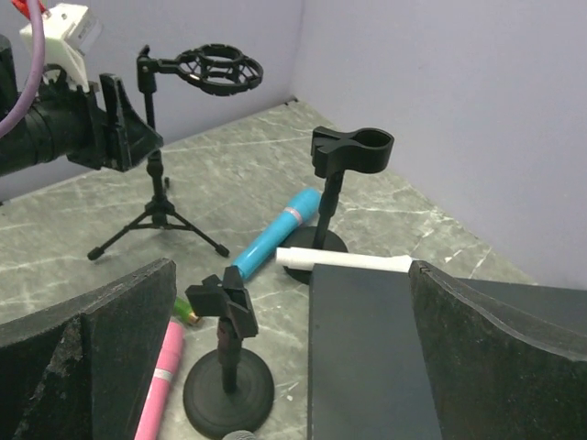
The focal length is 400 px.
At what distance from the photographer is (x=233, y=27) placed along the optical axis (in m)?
0.76

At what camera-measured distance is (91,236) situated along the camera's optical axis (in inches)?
24.61

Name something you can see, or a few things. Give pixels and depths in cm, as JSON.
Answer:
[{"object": "black box", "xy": [369, 358], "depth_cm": 48.2}]

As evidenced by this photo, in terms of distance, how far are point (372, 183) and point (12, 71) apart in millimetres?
604

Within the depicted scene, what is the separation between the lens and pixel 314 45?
86.0 centimetres

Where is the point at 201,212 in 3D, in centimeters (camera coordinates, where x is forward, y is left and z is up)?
(68.4, 15.7, 1.3)

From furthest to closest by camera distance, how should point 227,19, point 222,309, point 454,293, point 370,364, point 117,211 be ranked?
1. point 227,19
2. point 117,211
3. point 370,364
4. point 222,309
5. point 454,293

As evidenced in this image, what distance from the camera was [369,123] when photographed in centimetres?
82.2

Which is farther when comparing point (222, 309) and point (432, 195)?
point (432, 195)

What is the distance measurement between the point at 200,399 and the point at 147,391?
1.263ft

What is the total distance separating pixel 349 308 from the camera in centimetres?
52.6

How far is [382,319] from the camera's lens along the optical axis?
1.709 ft

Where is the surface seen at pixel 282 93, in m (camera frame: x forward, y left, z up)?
(0.967, 0.027, 0.309)

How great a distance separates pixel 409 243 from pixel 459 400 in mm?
613

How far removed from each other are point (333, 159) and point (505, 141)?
0.33 metres

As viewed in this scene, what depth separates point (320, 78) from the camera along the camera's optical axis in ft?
2.89

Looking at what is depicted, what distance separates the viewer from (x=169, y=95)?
2.518ft

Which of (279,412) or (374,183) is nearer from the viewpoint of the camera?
(279,412)
